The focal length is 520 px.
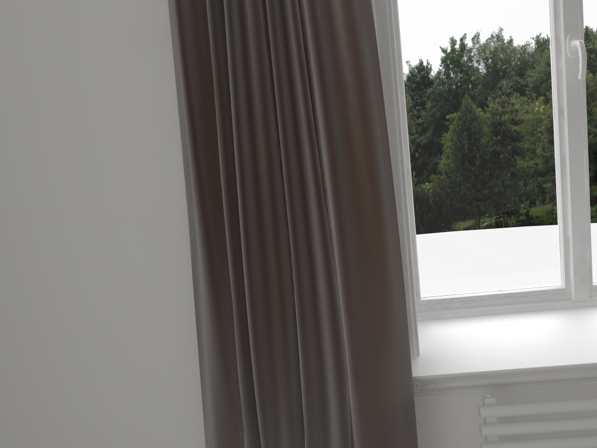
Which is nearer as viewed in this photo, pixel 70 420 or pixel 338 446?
pixel 338 446

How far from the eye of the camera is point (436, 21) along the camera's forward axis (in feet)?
5.16

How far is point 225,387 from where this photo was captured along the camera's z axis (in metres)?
1.26

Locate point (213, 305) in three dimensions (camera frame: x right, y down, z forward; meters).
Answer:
(-0.20, 0.20, 1.23)

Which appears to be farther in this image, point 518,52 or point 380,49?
point 518,52

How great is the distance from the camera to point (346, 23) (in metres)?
1.13

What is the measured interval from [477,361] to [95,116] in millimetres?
1150

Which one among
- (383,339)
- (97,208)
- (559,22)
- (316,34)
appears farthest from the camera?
(559,22)

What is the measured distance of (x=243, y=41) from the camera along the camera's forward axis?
1159 millimetres

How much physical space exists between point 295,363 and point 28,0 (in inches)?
43.8

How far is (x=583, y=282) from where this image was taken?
1616 mm

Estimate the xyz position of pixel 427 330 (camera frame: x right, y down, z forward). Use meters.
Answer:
(0.39, 0.32, 1.56)

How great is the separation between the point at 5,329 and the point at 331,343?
2.94 ft

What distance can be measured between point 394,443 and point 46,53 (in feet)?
4.20

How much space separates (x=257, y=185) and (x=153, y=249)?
14.3 inches

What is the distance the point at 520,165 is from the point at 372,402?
0.89 meters

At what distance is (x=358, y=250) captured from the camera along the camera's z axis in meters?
1.18

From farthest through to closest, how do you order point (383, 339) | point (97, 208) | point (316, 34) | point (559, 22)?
1. point (559, 22)
2. point (97, 208)
3. point (383, 339)
4. point (316, 34)

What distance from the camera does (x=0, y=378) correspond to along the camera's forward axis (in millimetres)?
1422

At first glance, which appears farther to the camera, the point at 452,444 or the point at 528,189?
the point at 528,189

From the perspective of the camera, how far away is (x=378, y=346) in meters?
1.20

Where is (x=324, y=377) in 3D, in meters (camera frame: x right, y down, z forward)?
(0.06, 0.37, 1.25)

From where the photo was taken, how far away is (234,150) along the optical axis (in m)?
1.16
